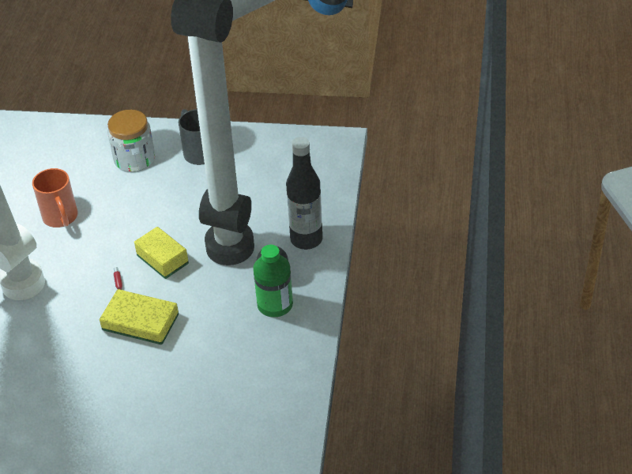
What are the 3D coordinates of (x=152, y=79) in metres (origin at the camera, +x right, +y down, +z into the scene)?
(-0.543, -0.525, 3.890)

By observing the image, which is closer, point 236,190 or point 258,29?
point 236,190

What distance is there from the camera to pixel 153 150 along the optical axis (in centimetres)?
229.2

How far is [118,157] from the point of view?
226.2 centimetres

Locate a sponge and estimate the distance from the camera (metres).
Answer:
[139,317], 1.988 metres

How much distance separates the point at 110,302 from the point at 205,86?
1.417ft

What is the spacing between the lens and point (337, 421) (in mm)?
2903

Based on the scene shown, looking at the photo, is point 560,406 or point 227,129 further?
point 560,406

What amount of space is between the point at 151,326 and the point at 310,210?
0.344 metres

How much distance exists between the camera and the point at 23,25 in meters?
4.131

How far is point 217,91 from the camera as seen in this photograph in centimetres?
184.6

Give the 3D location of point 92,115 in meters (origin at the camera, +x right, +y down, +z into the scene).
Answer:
(-0.461, -0.250, 2.412)

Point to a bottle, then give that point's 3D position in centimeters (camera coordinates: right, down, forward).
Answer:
(272, 283), at (-7.2, 7.7, 195.1)

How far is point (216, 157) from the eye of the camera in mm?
1940

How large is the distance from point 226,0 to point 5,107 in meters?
2.242

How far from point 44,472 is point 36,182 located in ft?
1.943

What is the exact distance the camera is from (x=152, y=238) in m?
2.104

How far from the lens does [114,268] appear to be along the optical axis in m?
2.096

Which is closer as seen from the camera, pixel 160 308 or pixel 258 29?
pixel 160 308
